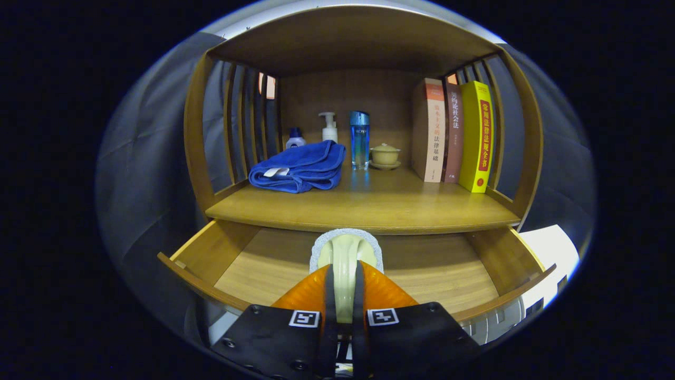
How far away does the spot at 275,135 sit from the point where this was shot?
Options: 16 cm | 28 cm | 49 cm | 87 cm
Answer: 49 cm
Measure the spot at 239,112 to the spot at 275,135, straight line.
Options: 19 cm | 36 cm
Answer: 19 cm
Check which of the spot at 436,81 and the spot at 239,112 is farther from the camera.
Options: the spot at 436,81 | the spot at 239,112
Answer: the spot at 239,112
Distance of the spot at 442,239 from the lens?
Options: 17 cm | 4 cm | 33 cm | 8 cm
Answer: 33 cm
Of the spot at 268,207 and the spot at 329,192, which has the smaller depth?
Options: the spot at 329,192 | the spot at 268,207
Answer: the spot at 268,207
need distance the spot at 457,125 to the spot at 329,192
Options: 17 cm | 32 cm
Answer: 32 cm
